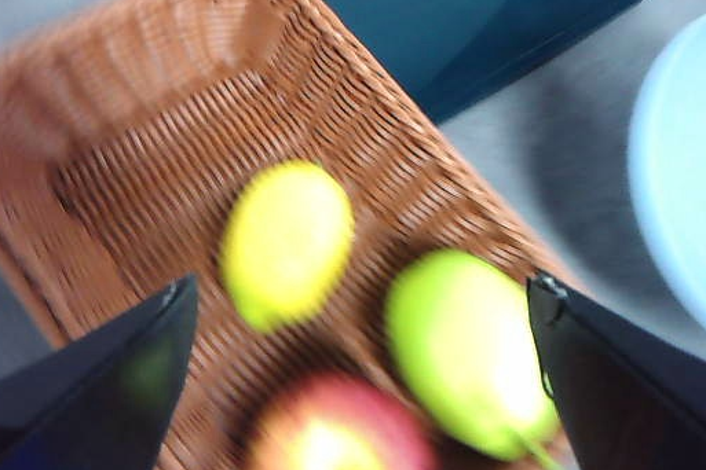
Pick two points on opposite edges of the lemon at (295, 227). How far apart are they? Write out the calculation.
Physical size ~ 7.7 cm
Endpoints: (241, 315), (328, 175)
Size in the image = sqrt((328 - 241)**2 + (315 - 175)**2) = 165 px
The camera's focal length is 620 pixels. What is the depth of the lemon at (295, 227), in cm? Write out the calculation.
Distance from the camera = focal length * physical size / size in the image = 620 * 7.7 / 165 = 28.9 cm
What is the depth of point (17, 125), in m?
0.305
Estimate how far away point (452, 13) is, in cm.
42.9
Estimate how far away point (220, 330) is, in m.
0.311
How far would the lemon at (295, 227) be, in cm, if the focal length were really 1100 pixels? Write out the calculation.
Distance from the camera = focal length * physical size / size in the image = 1100 * 7.7 / 165 = 51.3 cm
